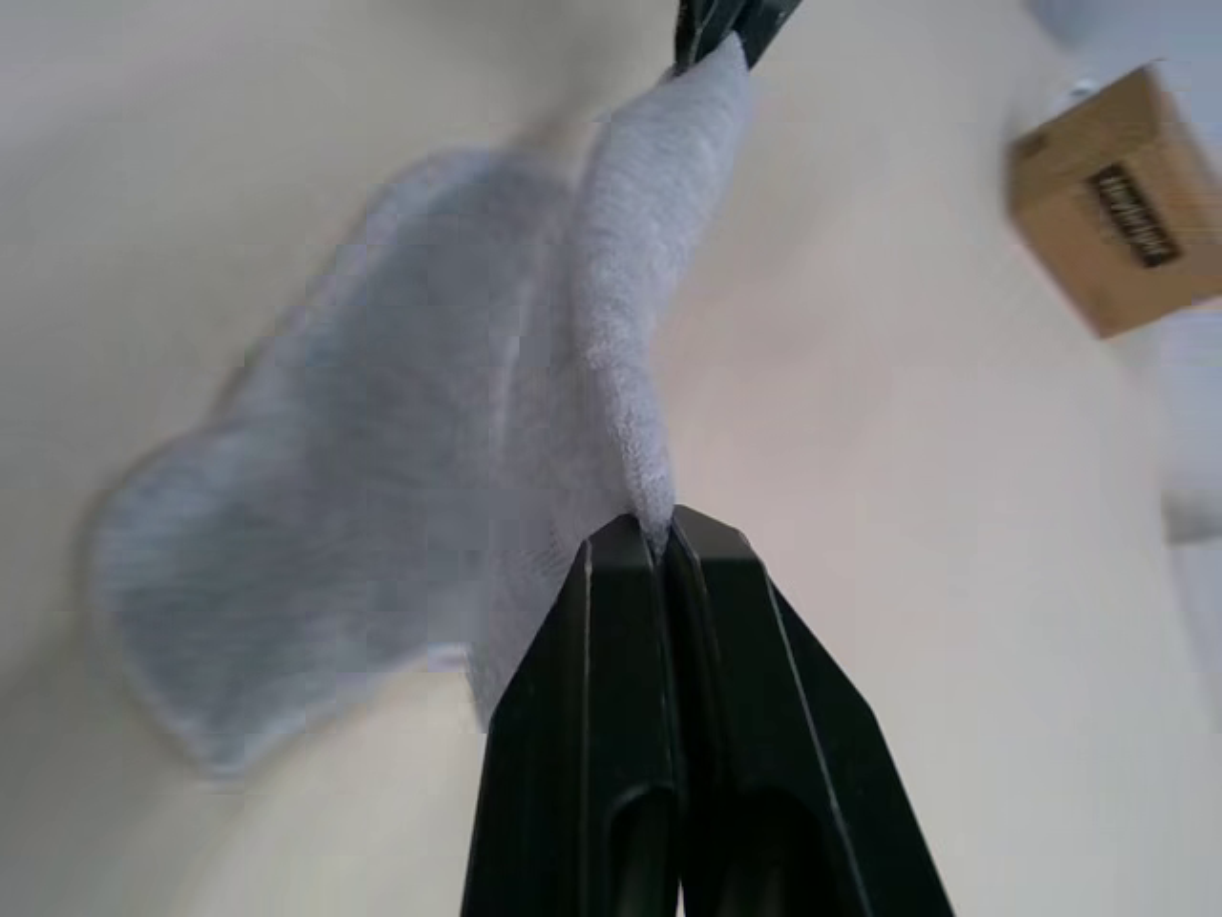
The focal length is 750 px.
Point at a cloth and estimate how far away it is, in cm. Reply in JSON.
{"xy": [392, 491], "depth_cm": 16.7}
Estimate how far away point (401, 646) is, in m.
0.16
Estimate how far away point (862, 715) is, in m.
0.06
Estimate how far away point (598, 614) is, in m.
0.07
